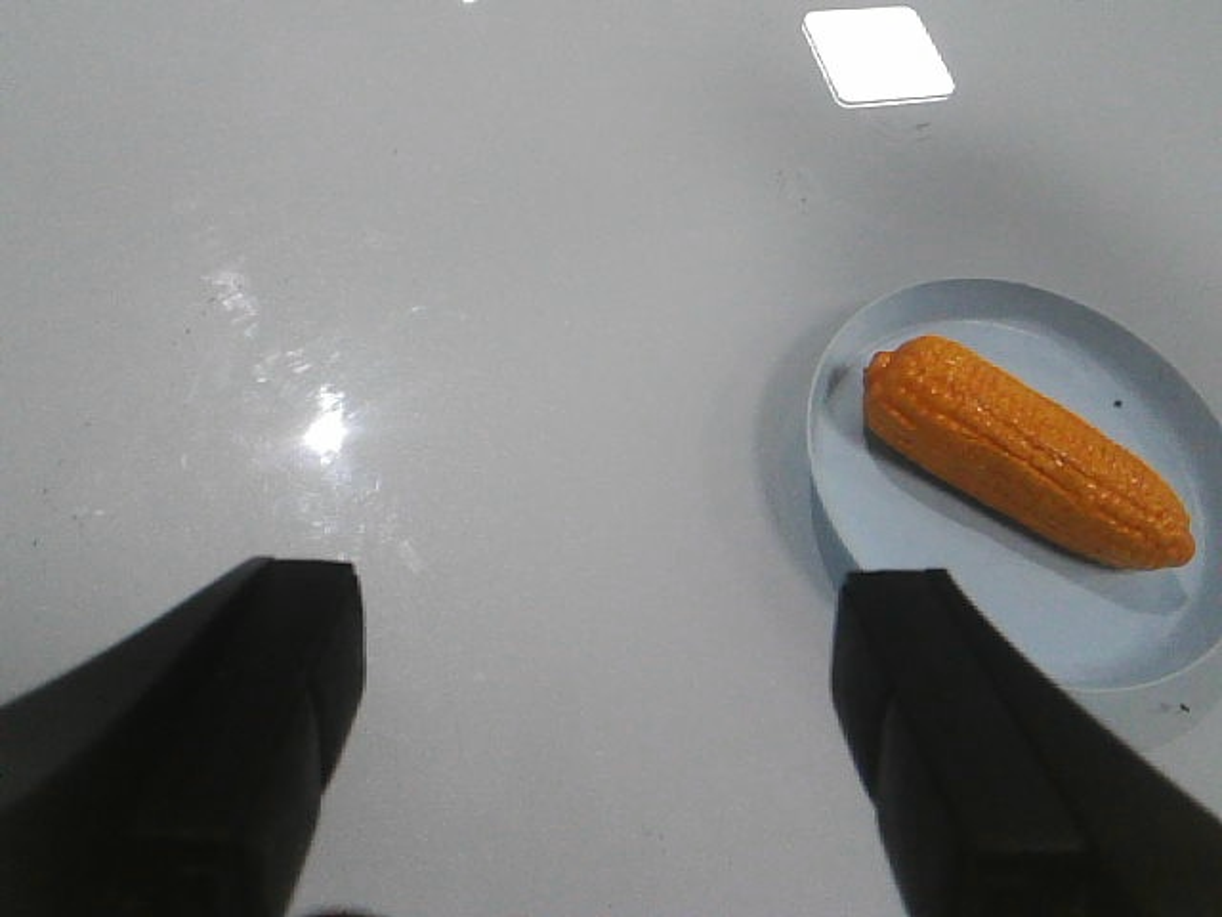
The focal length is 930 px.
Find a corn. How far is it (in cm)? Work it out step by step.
Location: (948, 409)
Edge pixels: (999, 511), (1062, 408)
Size in the image = sqrt((1062 - 999)^2 + (511 - 408)^2) = 121 px
True size ≈ 4.7 cm
Distance = focal length * true size / size in the image = 930 * 4.7 / 121 = 36.1 cm
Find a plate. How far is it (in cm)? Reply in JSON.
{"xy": [1121, 639], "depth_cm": 36.4}
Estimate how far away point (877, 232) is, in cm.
46.1
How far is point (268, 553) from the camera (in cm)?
34.8
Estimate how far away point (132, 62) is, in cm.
46.4
